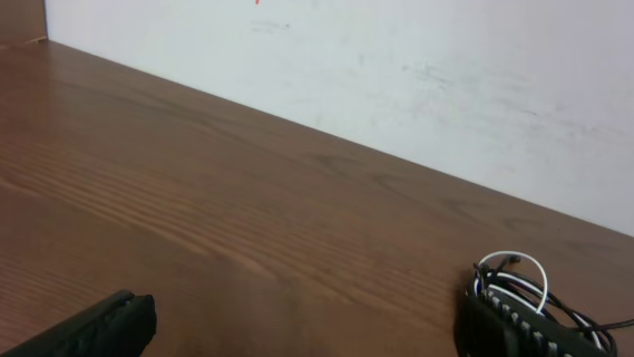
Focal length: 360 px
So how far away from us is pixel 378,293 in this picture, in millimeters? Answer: About 340mm
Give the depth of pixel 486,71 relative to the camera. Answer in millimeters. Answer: About 540mm
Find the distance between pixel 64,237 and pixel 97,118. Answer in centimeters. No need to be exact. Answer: About 22cm
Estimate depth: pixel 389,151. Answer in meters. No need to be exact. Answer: About 0.62m
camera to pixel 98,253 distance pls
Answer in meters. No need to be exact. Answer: About 0.29m
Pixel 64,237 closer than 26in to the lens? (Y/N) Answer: Y
